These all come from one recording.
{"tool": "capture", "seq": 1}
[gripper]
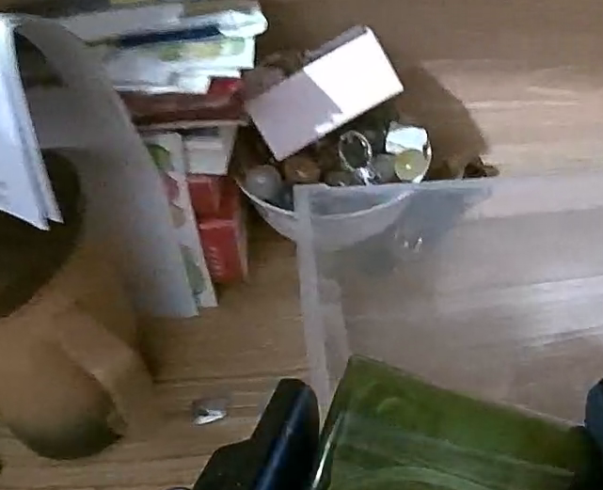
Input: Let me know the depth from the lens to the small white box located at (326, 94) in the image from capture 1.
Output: around 27.1 cm
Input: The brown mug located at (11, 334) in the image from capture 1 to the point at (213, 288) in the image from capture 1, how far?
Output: around 13.3 cm
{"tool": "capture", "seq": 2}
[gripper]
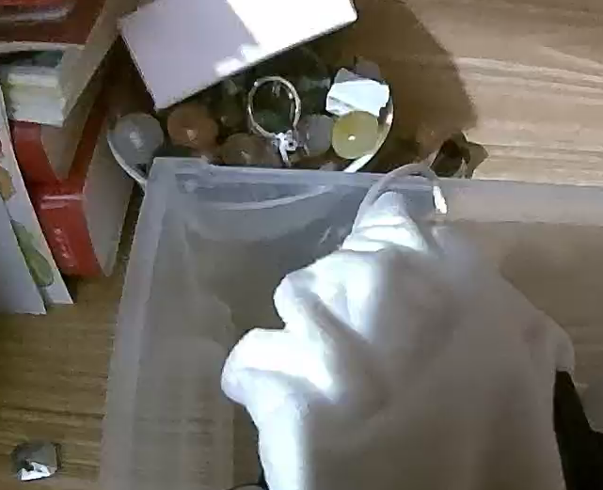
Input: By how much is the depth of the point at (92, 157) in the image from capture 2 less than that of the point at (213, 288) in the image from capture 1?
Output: 11.9 cm
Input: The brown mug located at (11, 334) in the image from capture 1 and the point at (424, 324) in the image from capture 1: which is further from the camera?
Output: the point at (424, 324) in the image from capture 1
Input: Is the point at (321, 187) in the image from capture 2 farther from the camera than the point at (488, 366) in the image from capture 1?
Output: nope
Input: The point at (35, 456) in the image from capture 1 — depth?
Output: around 25.4 cm
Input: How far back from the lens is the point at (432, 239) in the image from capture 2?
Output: around 11.8 cm
